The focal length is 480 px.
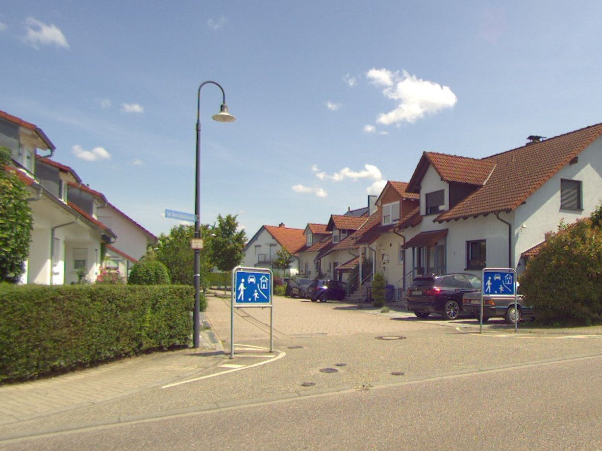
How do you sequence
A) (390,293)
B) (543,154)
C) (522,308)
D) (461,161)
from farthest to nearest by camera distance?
(390,293) → (461,161) → (543,154) → (522,308)

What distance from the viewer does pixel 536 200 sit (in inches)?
781

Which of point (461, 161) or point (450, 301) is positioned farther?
point (461, 161)

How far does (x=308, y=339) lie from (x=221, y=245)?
3225 centimetres

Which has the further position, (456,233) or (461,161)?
(461,161)

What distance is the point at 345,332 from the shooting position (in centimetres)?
1216

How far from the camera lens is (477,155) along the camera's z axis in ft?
85.1

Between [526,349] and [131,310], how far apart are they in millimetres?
7034

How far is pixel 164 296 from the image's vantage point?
31.1ft

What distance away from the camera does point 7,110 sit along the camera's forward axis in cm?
1374

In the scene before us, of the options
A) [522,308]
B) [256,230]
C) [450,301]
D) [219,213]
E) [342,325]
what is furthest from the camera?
[256,230]

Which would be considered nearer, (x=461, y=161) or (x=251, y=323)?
(x=251, y=323)

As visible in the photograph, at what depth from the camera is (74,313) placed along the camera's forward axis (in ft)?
24.3

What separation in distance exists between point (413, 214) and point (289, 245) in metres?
35.5

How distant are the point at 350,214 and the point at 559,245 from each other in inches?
1293

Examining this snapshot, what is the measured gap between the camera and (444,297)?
17.0 meters

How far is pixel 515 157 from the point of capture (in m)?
24.0

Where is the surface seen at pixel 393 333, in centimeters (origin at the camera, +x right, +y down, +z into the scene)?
(236, 261, 1190)

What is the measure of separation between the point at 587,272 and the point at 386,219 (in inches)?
748

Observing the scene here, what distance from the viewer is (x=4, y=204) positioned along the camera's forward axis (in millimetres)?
7358

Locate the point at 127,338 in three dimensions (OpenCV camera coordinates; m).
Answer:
(-3.00, 1.91, 8.73)

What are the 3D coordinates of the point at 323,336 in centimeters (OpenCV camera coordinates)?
(57, 260, 1168)

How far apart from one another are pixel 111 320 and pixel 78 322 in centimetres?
66
